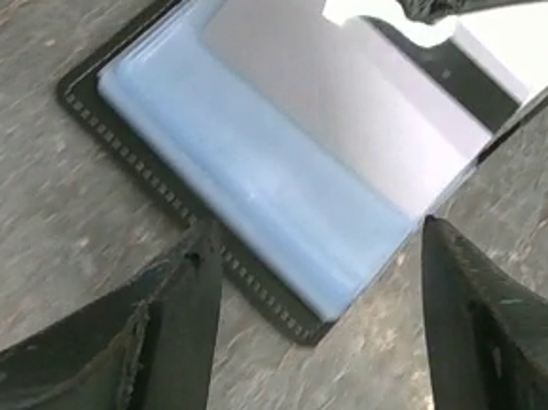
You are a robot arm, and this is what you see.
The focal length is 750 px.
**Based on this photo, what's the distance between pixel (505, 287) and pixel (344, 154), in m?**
roughly 0.112 m

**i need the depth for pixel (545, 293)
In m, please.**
I'd estimate 0.245 m.

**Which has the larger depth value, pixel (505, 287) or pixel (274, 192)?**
Pixel (274, 192), it's more distant.

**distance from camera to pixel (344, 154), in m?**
Roughly 0.216 m.

